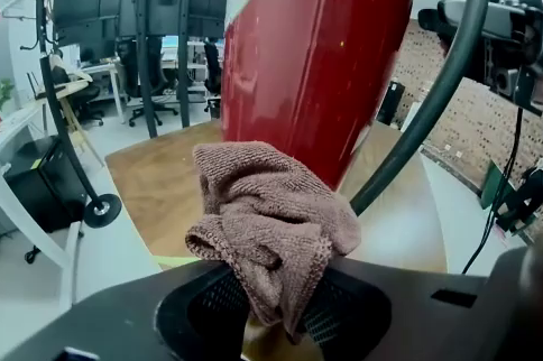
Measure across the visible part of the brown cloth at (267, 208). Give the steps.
Actual span ≈ 6.6 cm
Edges: (229, 263), (299, 163)
Span in pixels = √((299 - 229)² + (263 - 163)²) = 122 px
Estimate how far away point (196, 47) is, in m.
3.05
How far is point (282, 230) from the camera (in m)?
0.08
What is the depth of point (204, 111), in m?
2.40
